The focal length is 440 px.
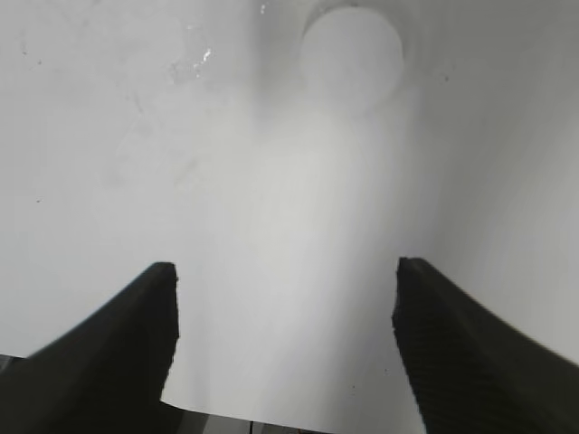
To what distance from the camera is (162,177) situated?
0.672 ft

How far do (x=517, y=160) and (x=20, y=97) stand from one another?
0.211 metres

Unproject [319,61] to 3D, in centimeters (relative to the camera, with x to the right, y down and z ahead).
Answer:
(1.1, -5.2, 16.8)

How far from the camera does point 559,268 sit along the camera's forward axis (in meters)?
0.193

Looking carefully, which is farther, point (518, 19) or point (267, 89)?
point (267, 89)

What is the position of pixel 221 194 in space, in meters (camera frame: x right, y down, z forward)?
(-0.032, -0.003, 0.204)

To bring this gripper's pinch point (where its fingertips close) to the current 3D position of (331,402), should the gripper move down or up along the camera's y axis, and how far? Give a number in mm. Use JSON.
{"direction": "down", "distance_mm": 92}

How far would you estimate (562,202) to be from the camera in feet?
0.587

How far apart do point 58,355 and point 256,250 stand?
14.2 centimetres

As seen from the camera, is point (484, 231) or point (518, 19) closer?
point (518, 19)

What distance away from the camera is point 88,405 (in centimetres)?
7.0

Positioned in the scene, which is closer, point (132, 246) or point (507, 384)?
point (507, 384)

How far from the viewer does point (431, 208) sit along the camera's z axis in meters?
0.190

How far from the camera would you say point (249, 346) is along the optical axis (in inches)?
9.77

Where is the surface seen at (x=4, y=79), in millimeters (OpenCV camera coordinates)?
(-125, -53, 194)

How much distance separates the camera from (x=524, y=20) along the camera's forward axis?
5.92 inches

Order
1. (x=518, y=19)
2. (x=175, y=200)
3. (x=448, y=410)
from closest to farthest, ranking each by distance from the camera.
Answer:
(x=448, y=410) < (x=518, y=19) < (x=175, y=200)

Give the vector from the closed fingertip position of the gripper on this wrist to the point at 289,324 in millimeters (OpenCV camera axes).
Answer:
(0, 40, 114)

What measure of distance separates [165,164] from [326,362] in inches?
5.38

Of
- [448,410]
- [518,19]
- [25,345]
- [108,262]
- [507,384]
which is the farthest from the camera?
[25,345]

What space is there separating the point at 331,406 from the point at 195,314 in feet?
0.317

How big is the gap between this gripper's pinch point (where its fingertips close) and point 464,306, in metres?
0.047

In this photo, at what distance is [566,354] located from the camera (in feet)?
0.704

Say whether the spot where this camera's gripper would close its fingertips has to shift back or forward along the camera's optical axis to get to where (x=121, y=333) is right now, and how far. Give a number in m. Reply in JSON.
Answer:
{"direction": "back", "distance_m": 0.036}

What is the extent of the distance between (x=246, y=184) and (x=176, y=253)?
0.057 metres

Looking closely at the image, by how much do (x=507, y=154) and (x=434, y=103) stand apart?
0.035m

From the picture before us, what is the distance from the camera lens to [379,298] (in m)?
0.217
